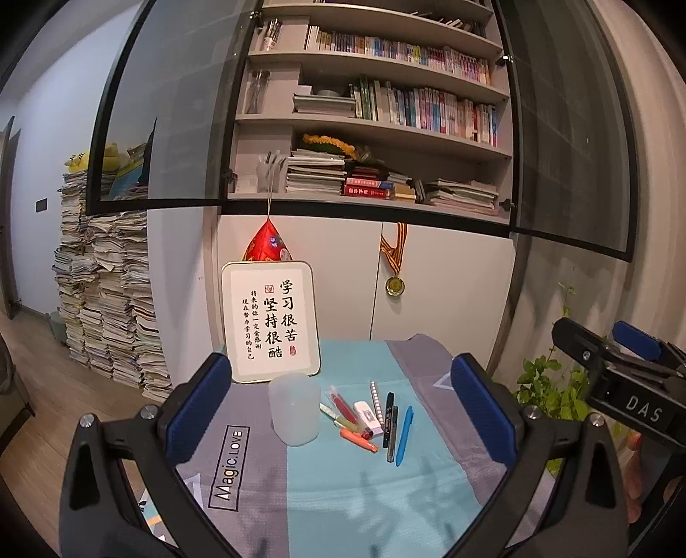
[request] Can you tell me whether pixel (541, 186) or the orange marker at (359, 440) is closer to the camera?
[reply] The orange marker at (359, 440).
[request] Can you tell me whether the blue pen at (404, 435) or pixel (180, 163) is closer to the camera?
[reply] The blue pen at (404, 435).
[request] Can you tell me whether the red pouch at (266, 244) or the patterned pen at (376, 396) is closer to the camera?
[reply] The patterned pen.
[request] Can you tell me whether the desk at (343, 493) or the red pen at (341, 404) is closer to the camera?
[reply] The desk.
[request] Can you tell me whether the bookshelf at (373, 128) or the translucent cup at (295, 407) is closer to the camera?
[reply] The translucent cup.
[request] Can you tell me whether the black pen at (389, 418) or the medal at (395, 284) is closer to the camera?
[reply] The black pen.
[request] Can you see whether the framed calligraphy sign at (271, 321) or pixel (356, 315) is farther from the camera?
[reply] Pixel (356, 315).
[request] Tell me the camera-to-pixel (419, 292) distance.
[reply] Roughly 86.1 cm.
